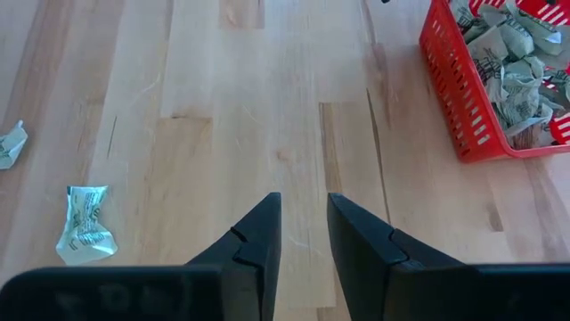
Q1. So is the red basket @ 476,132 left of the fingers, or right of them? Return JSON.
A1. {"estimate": "right"}

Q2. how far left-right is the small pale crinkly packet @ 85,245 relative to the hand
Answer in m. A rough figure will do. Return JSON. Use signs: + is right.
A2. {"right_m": -0.14}

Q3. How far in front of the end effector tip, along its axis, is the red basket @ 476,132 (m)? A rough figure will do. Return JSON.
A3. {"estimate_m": 0.10}

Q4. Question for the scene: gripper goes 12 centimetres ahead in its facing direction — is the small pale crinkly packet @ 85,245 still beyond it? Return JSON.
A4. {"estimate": false}

